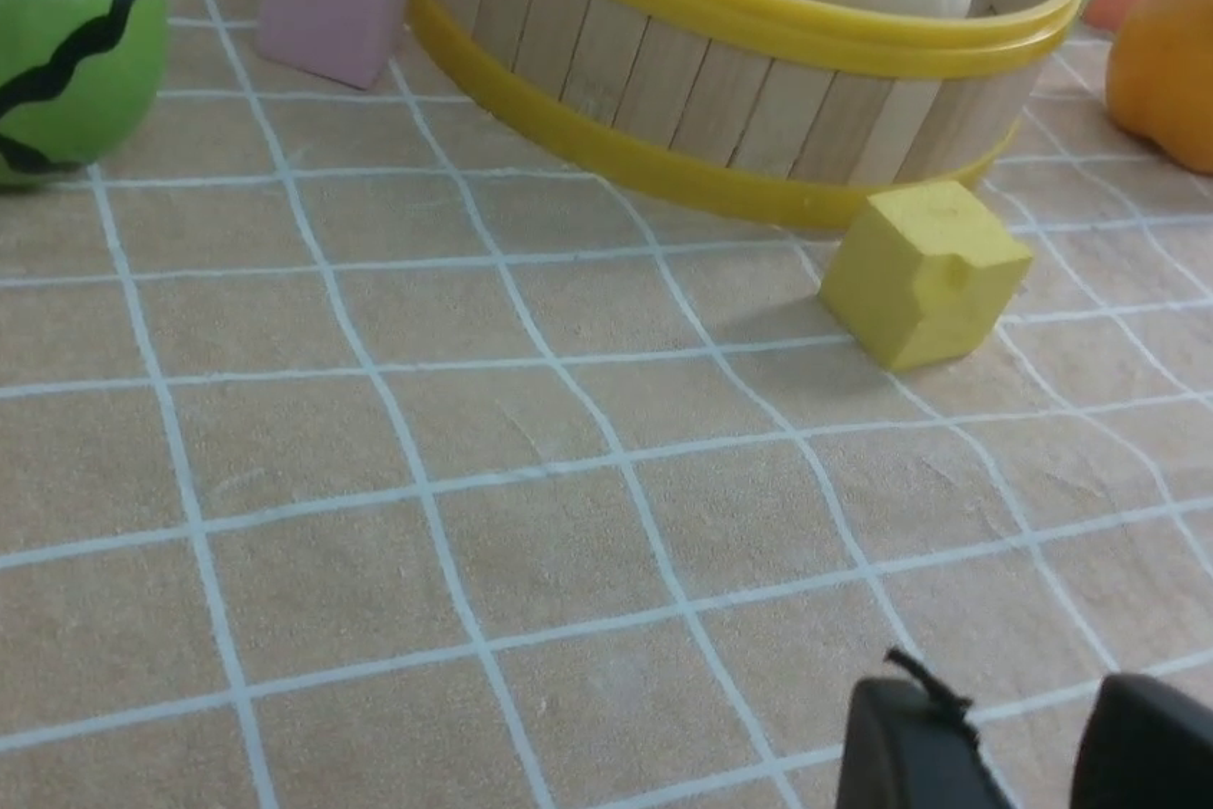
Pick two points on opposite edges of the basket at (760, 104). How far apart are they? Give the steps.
Real size ~ 17.4 cm
Opposite edges: (444, 71), (1040, 71)
Apparent size = 1040 - 444 = 596 px
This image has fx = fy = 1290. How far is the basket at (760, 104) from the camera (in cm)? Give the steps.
Depth = focal length * real size / apparent size = 1290 * 17.4 / 596 = 37.7 cm
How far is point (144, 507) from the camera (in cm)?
25.2
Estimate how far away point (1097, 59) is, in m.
0.520
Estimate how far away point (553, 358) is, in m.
0.312
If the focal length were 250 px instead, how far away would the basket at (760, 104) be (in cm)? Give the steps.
Depth = focal length * real size / apparent size = 250 * 17.4 / 596 = 7.3 cm
